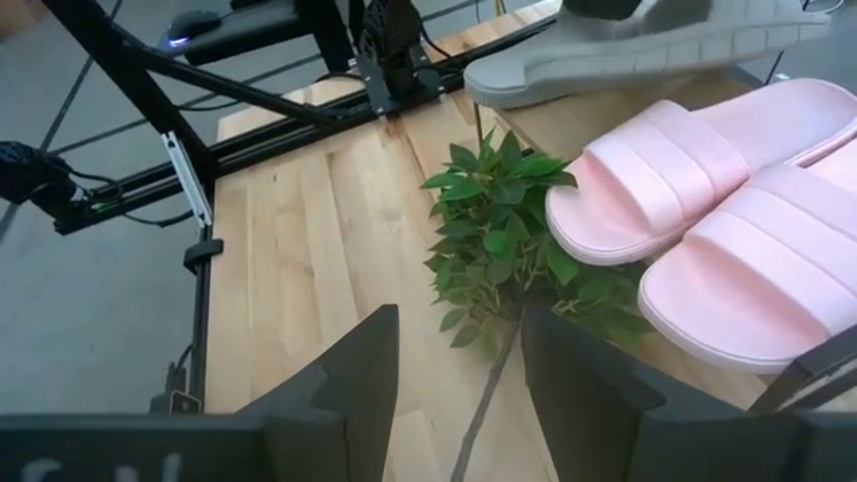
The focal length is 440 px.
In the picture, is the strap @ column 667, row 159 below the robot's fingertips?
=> No.
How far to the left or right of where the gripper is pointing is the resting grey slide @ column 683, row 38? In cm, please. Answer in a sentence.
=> To line the gripper up with the resting grey slide @ column 683, row 38, it needs to move 20.4 cm right.
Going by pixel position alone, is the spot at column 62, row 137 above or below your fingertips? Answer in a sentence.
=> In the picture, the spot at column 62, row 137 is above the fingertips.
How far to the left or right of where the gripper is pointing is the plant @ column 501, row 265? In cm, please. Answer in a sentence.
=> To line the gripper up with the plant @ column 501, row 265, it needs to move 5.3 cm right.
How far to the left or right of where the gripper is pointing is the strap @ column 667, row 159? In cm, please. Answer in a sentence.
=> To line the gripper up with the strap @ column 667, row 159, it needs to move 15.9 cm right.
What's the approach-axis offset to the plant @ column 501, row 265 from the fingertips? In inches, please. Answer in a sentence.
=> Measured along the approach axis, the fingertips are short of the plant @ column 501, row 265 by 9.3 in.
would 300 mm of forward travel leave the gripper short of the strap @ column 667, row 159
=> No
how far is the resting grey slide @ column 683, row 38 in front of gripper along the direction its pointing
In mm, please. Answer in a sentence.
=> The gripper's remaining advance to be level with the resting grey slide @ column 683, row 38 is 298 mm.
